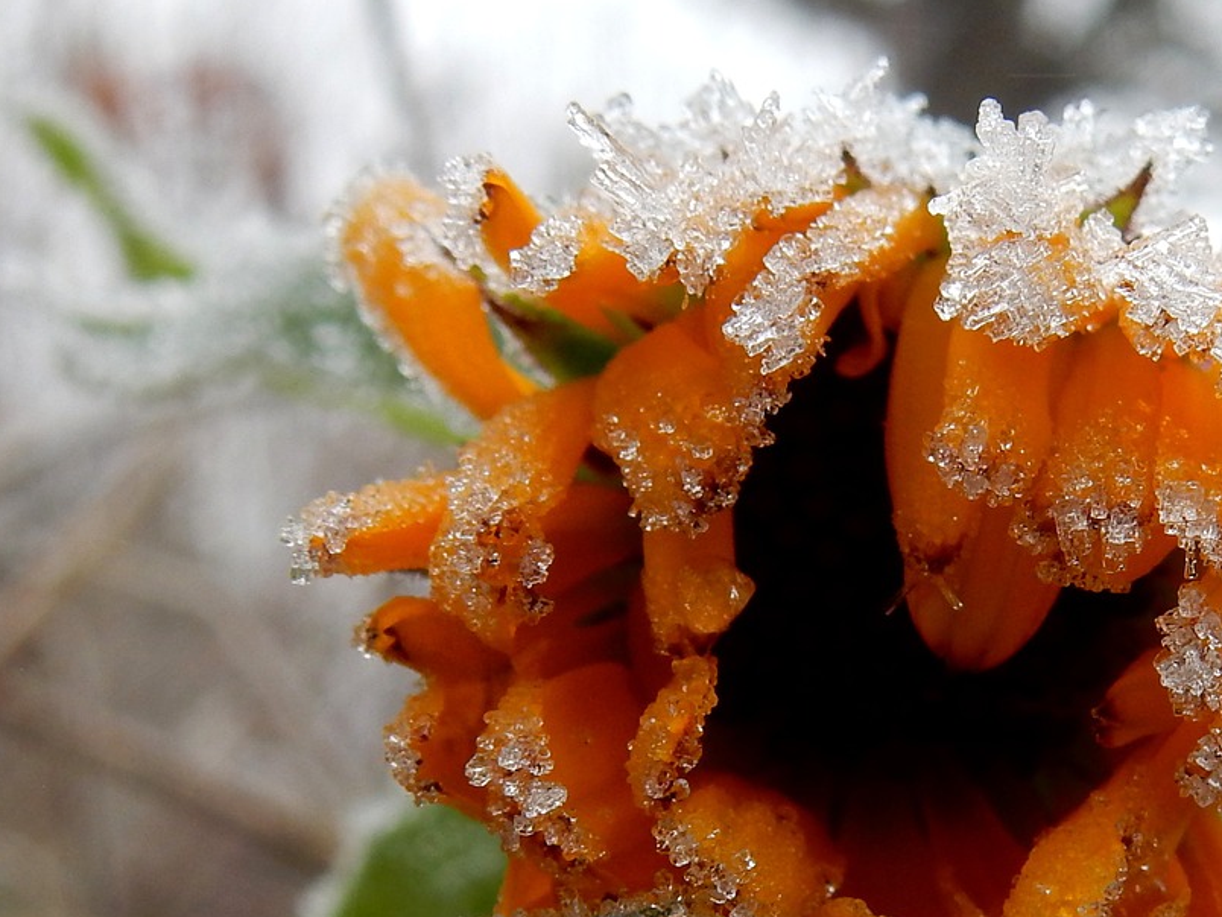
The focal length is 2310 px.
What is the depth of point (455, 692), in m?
0.07
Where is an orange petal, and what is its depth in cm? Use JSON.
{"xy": [911, 432], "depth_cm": 7.2}
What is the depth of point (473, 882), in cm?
10.7
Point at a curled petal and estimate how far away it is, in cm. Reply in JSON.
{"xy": [1104, 464], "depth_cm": 6.9}
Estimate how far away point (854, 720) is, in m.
0.08
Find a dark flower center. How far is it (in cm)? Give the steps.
Pixel: (870, 656)
Edges: (742, 499), (1073, 803)
Size in pixels = sqrt((1073 - 742)^2 + (803 - 499)^2) = 449 px
Real size ≈ 1.6 cm
Distance = focal length * real size / size in pixels = 2310 * 1.6 / 449 = 8.2 cm
